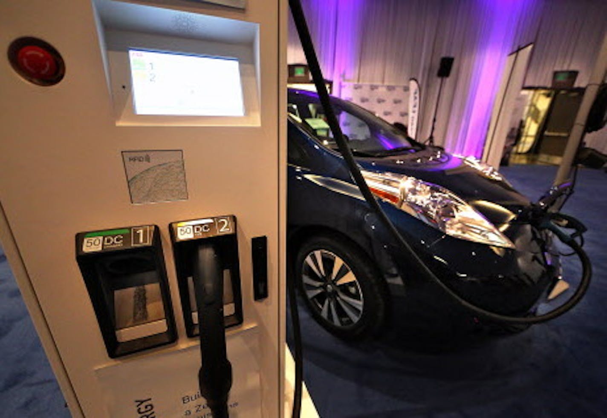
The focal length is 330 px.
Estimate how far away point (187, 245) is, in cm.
81.3
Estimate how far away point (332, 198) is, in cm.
160.1
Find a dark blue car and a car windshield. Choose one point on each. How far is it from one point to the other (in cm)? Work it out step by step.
Dark blue car: at (420, 212), depth ≈ 147.0 cm
Car windshield: at (349, 123), depth ≈ 220.6 cm
Gap across the image ≈ 63.1 cm
Depth gap = 220.6 - 147.0 = 73.6 cm
Distance = √(gap across the image² + depth gap²) = √(63.1² + 73.6²) = 96.9 cm
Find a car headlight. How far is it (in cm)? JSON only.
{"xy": [435, 207], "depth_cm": 149.6}
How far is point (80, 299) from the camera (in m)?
0.802
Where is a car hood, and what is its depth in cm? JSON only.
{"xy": [456, 180], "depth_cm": 176.1}
